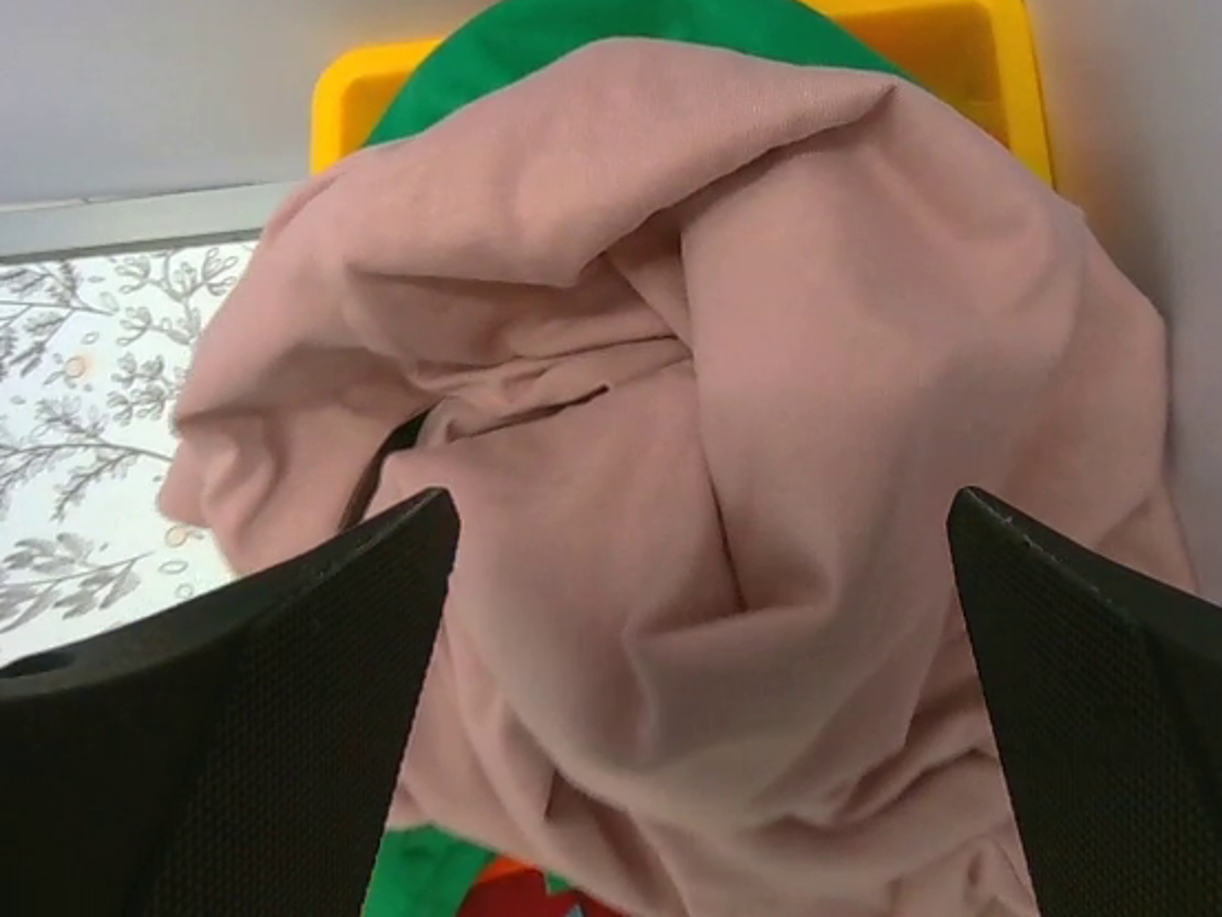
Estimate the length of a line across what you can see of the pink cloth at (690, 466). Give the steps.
True size: about 19.1 cm
Edge pixels: (537, 859), (846, 72)
Apparent size = sqrt((846 - 537)^2 + (859 - 72)^2) = 845 px
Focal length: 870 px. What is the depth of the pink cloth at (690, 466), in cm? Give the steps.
Depth = focal length * true size / apparent size = 870 * 19.1 / 845 = 19.7 cm
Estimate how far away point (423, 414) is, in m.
0.221
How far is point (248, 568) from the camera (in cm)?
21.4
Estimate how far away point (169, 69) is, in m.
0.306
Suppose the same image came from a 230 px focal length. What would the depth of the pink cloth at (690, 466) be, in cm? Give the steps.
Depth = focal length * true size / apparent size = 230 * 19.1 / 845 = 5.2 cm
